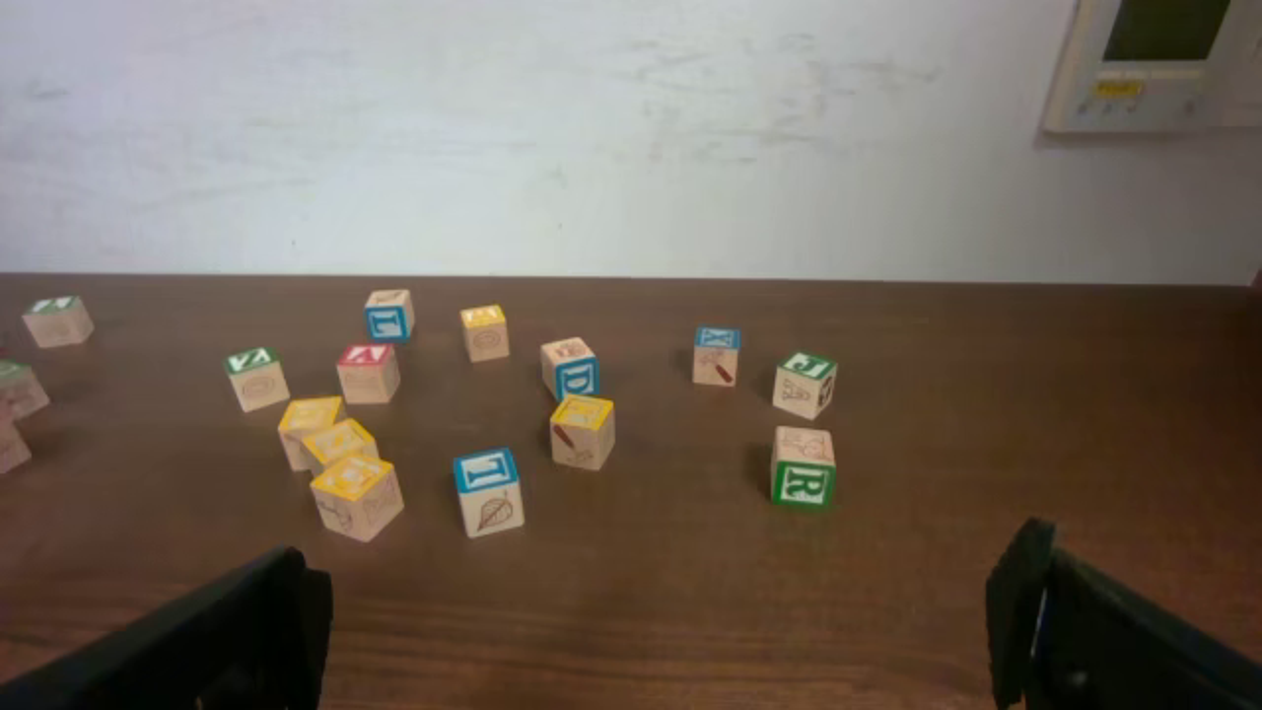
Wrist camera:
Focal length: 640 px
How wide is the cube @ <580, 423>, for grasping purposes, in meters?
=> 0.037 m
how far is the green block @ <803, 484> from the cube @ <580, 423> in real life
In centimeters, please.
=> 12.6 cm
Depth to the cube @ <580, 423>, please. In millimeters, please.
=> 365 mm
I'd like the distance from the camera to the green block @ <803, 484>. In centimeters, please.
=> 34.0 cm
